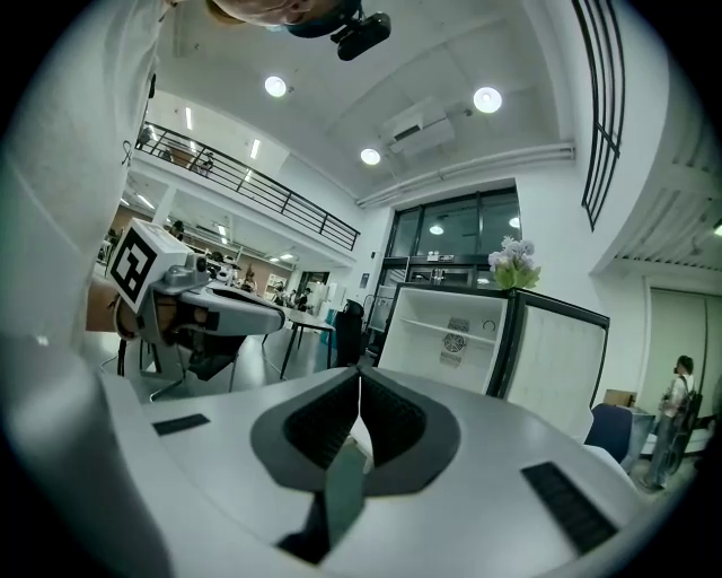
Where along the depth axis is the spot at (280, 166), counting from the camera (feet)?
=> about 12.8ft
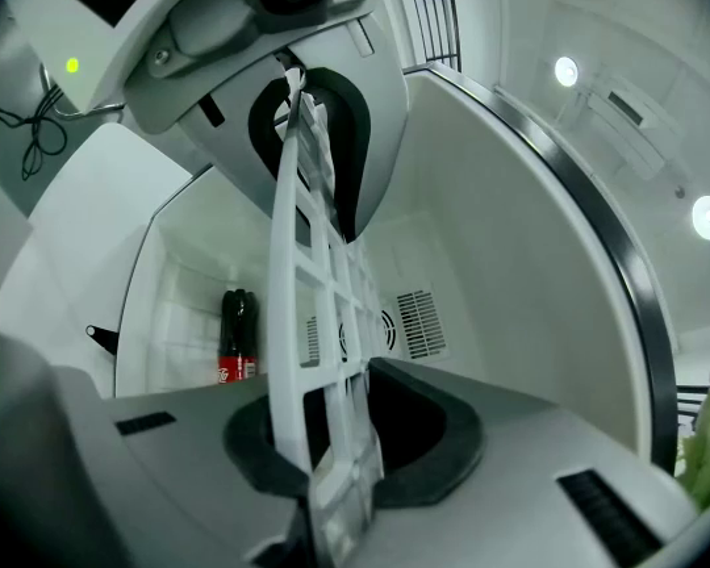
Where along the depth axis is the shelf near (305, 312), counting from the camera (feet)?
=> about 1.1ft
